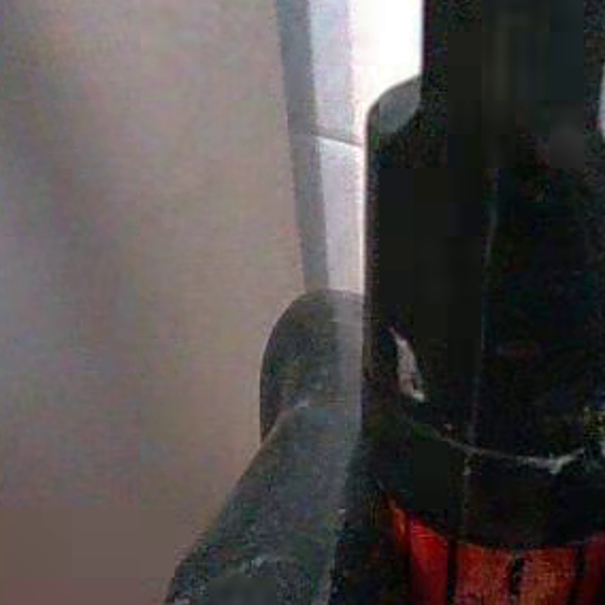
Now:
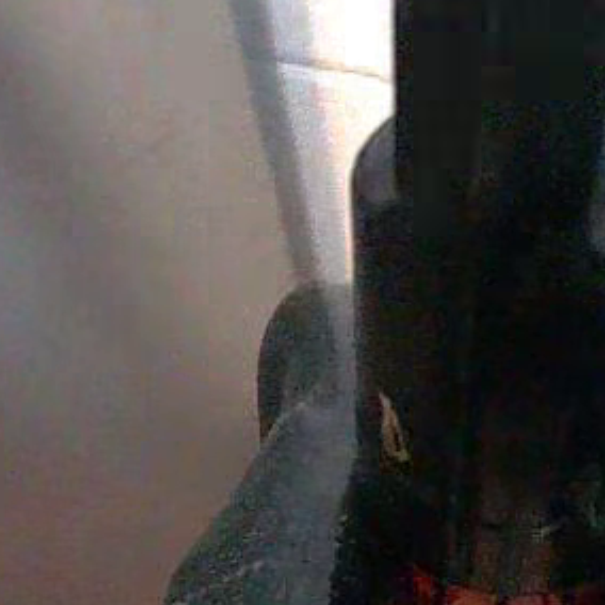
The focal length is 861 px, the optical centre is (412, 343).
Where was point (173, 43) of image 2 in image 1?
[223, 102]
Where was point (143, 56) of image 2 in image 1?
[193, 110]
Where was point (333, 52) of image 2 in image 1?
hidden
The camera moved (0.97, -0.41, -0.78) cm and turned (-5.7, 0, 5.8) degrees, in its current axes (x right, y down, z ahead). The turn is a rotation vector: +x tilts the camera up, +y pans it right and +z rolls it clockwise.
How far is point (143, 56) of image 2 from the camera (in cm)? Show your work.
Match in image 1: (193, 110)
Lens distortion: small
With the camera's turn undone = (193, 110) rotated by (5.7, 0, -5.8) degrees = (159, 40)
Shift in x = 159 - 143 = 16 px
Pixels from centre = 159 - 412 = -253 px
Depth = (focal length * move right - pixels from centre * move ahead) / shift = (861 * 0.97 - (-253) * (-0.78)) / 16 = (835.17 - 197.34) / 16 = 637.83 / 16 = 39.9 cm
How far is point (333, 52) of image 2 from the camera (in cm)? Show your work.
Match in image 1: hidden, so can't triangulate
Depth ≈ 53.5 cm
